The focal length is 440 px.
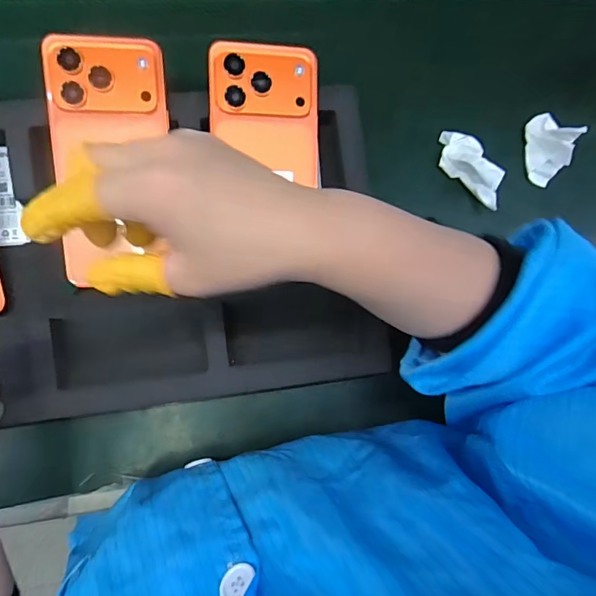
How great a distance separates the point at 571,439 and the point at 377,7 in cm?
38.7

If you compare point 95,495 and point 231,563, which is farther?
point 95,495

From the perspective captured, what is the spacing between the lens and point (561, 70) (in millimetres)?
403

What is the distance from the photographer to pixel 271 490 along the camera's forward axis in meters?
0.25

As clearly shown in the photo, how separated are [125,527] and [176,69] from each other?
0.36m

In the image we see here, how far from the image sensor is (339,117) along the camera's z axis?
1.135ft

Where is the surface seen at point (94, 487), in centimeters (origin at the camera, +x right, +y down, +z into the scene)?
(-15.3, 14.4, 32.0)

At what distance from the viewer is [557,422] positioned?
7.91 inches

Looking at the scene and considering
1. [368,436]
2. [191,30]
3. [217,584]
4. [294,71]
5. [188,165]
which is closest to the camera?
[188,165]

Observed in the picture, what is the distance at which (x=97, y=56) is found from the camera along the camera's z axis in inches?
12.46

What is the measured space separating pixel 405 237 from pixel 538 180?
228 millimetres

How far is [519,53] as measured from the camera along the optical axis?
0.41 metres

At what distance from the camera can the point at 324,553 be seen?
8.20 inches

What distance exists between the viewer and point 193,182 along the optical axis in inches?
7.16

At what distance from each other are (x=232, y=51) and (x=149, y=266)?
198 mm

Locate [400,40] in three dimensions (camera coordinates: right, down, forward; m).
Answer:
(0.093, -0.227, 0.417)

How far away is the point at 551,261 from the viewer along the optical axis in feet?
0.72

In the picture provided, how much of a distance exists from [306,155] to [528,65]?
23.7 centimetres

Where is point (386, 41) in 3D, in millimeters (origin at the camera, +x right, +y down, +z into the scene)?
(80, -225, 417)

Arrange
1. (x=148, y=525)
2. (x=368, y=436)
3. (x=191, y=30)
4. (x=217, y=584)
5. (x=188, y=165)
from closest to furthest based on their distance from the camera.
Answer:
(x=188, y=165) < (x=217, y=584) < (x=148, y=525) < (x=368, y=436) < (x=191, y=30)

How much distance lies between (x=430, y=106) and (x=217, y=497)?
1.220 feet

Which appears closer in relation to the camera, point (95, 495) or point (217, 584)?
point (217, 584)

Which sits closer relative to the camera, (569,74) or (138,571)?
(138,571)
